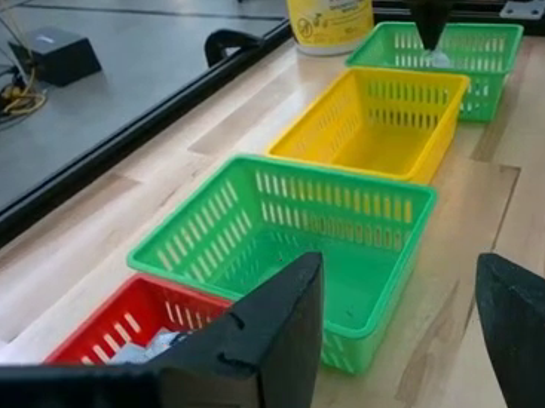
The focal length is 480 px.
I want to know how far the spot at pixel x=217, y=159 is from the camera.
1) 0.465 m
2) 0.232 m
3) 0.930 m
1)
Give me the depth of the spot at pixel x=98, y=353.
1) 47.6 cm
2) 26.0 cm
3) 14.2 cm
2)
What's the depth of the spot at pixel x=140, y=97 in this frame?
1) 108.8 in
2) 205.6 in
1)
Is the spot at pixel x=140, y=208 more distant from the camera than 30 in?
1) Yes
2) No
2)
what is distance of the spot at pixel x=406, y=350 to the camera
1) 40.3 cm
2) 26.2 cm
2)
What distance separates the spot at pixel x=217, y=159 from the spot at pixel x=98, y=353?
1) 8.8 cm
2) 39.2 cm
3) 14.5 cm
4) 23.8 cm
4)
